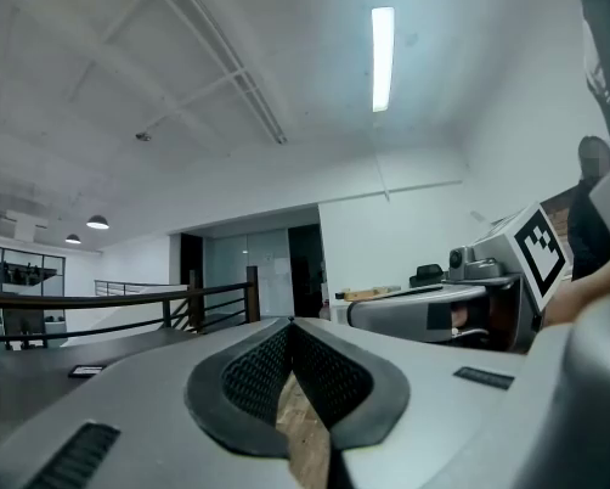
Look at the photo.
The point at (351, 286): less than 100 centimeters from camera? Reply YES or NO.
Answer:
NO.
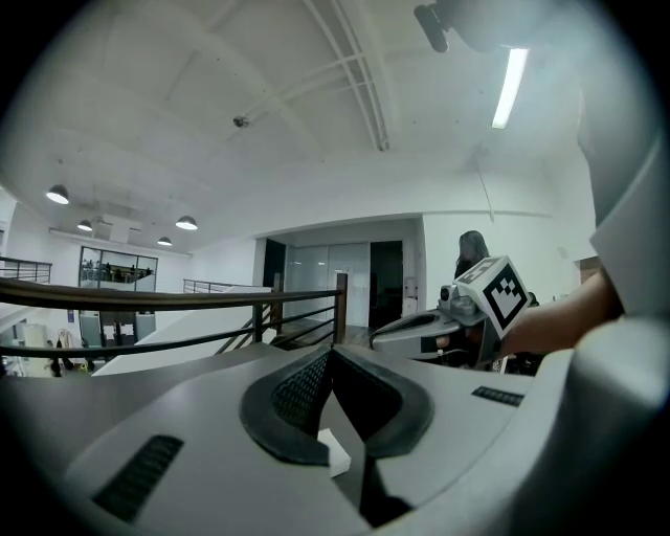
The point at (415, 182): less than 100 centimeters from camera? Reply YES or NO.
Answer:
NO.
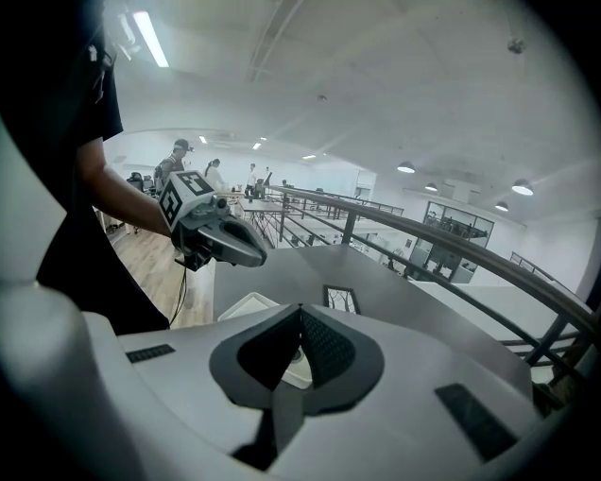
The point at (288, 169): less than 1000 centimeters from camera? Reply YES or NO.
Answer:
YES.
